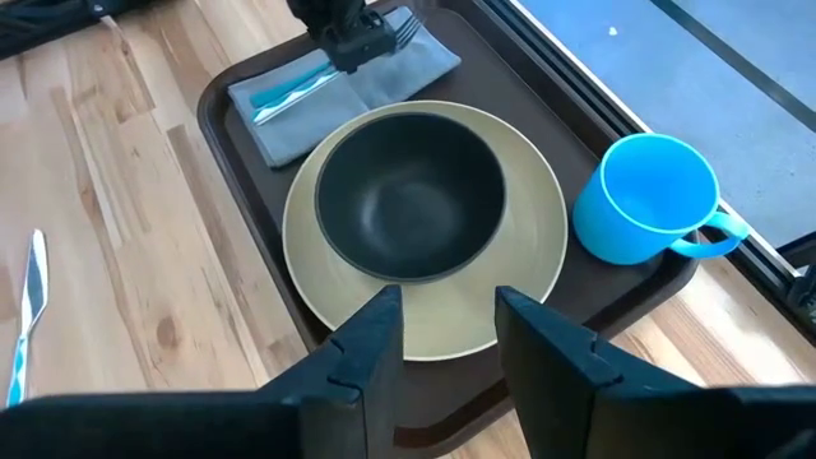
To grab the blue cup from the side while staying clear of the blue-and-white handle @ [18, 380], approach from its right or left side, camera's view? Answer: right
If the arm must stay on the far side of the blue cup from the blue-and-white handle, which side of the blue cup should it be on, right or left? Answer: right
